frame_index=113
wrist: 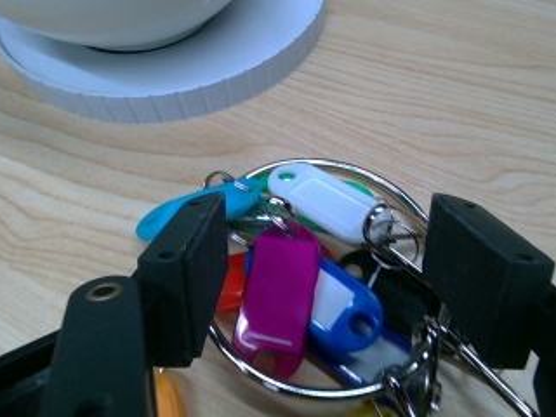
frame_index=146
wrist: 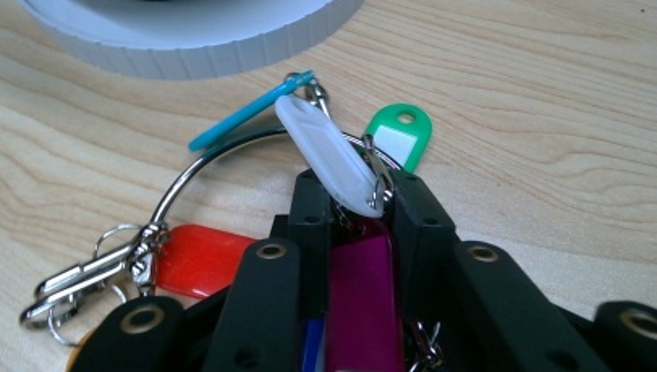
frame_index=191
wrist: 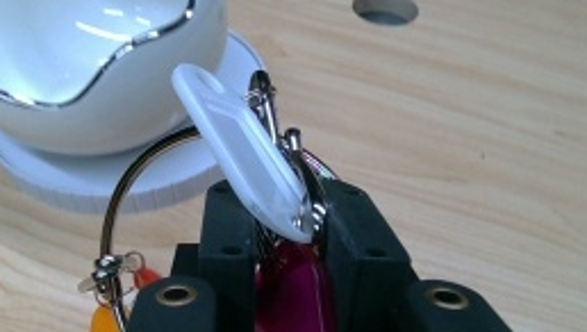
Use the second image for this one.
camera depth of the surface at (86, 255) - 11 cm
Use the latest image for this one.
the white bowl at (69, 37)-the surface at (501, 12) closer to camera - the white bowl at (69, 37)
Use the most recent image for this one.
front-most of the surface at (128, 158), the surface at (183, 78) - the surface at (183, 78)
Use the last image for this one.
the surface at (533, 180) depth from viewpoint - 28 cm
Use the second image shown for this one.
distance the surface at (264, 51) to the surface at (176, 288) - 9 cm
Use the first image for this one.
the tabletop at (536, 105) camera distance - 16 cm
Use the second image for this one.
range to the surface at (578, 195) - 12 cm
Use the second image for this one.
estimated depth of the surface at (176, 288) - 9 cm
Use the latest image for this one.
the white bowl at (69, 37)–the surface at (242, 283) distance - 24 cm
